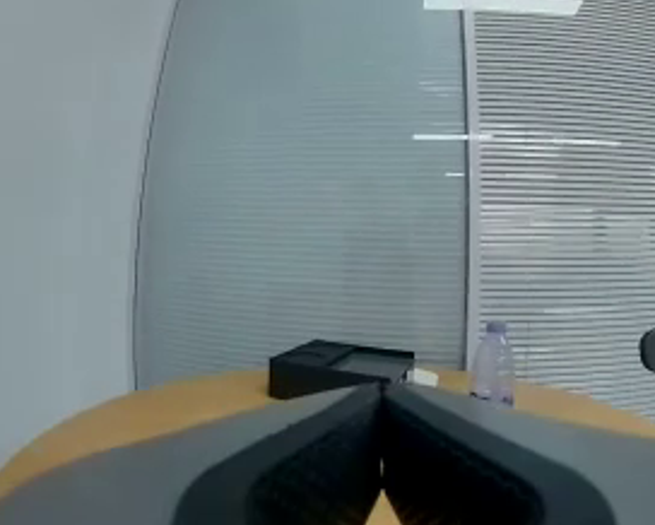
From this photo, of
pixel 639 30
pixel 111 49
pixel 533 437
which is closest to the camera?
pixel 533 437

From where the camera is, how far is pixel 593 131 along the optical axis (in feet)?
2.89

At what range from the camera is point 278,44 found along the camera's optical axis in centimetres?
109.3

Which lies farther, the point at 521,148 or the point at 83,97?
the point at 83,97

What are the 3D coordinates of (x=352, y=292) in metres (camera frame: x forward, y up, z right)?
(1.052, -0.088, 0.072)

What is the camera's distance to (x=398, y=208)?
3.344 ft

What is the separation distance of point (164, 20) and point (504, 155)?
52.59 inches

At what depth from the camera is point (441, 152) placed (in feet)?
3.25

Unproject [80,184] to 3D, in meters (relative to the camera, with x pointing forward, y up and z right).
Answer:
(1.115, 0.239, -0.845)

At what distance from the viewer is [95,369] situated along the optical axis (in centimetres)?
116.1

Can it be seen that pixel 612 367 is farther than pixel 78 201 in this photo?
No

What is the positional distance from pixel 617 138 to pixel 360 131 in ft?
2.71

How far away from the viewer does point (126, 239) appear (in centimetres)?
118.5

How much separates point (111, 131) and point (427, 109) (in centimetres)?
111.9

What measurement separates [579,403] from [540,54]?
40.18 inches

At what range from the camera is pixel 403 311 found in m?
1.02

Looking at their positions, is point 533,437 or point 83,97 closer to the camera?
point 533,437

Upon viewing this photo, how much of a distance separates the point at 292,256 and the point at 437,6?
37.53 inches

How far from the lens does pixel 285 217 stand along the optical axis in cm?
109.2

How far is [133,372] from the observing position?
1216mm

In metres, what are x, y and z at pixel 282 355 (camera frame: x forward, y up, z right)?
(0.798, -0.203, -0.099)

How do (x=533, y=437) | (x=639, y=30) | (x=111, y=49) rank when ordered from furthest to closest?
(x=111, y=49) → (x=639, y=30) → (x=533, y=437)

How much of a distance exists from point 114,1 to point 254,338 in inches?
54.17
